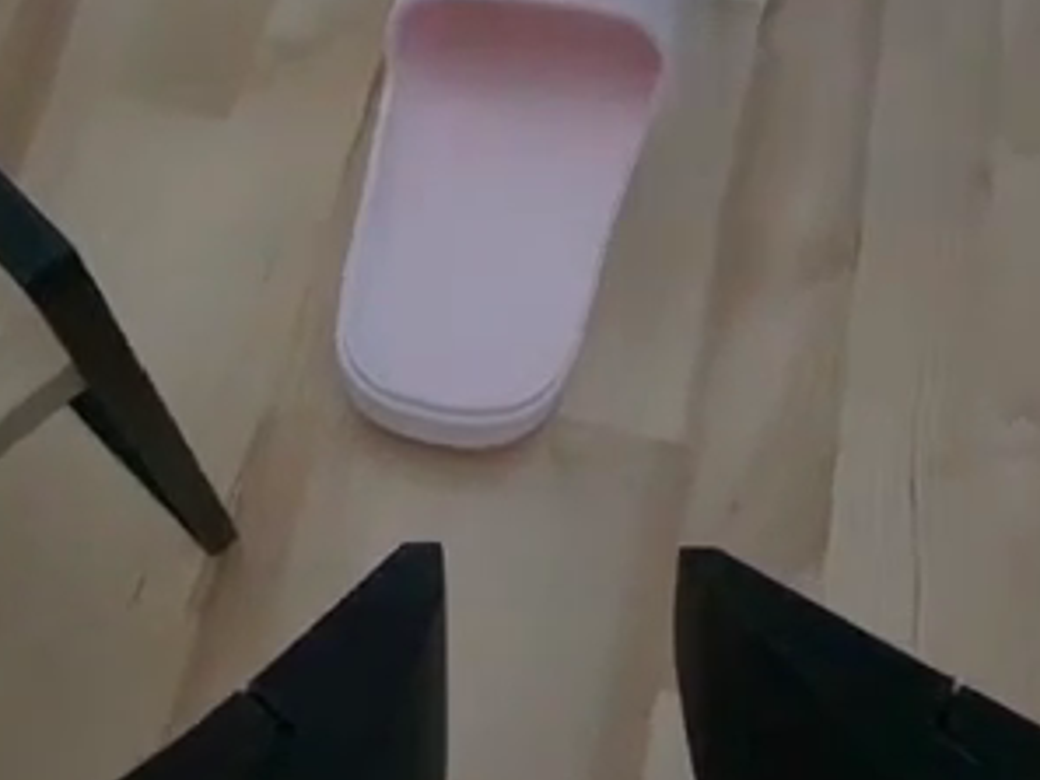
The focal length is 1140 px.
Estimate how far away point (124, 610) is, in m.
0.344
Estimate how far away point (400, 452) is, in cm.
36.8
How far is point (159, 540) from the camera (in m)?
0.353
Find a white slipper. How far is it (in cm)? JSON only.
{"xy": [534, 19], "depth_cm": 36.6}
